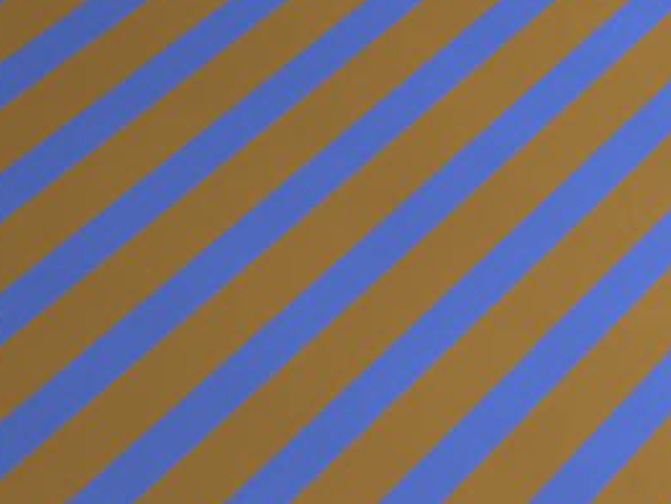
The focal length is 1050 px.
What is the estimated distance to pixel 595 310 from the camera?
314 millimetres

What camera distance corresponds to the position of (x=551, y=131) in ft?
1.118

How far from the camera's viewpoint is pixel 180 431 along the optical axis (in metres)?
0.303

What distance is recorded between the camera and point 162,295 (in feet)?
1.052

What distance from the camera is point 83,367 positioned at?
1.023 ft

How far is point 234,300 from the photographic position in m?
0.319

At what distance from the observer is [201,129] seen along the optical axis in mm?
344

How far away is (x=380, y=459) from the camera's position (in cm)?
29.8

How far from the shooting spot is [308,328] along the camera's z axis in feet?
1.033
